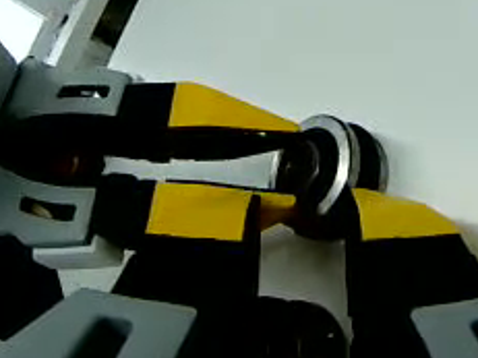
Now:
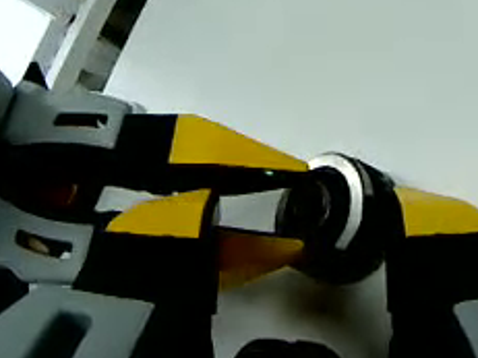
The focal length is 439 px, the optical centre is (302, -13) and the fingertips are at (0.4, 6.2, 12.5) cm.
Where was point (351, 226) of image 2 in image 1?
[335, 188]
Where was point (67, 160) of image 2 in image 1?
[70, 130]
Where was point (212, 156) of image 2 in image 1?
[209, 119]
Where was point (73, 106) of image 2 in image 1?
[76, 79]
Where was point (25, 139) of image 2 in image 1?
[31, 112]
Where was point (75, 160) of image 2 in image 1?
[78, 130]
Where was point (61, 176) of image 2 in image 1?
[64, 147]
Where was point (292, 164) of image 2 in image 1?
[285, 126]
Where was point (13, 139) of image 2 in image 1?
[18, 112]
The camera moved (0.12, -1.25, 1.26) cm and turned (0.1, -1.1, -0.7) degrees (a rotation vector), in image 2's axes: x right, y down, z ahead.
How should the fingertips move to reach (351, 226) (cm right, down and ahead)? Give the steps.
Match in image 1: (335, 188)
Lens distortion: too large to triangulate
Depth: about 11.2 cm
Right of the camera: about 1.4 cm
Down from the camera: about 6.9 cm
Offset = (right, down, depth) - fingertips = (1.4, 6.9, 11.2) - (0.4, 6.2, 12.5) = (1.0, 0.7, -1.3) cm
If I closed now, would that point be between the fingertips? yes
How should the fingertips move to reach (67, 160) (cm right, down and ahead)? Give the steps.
Match in image 1: (70, 130)
Lens distortion: too large to triangulate
Depth: about 14.2 cm
Right of the camera: about -9.0 cm
Down from the camera: about 6.6 cm
Offset = (right, down, depth) - fingertips = (-9.0, 6.6, 14.2) - (0.4, 6.2, 12.5) = (-9.4, 0.4, 1.7) cm
If I closed now, would that point be between the fingertips? no
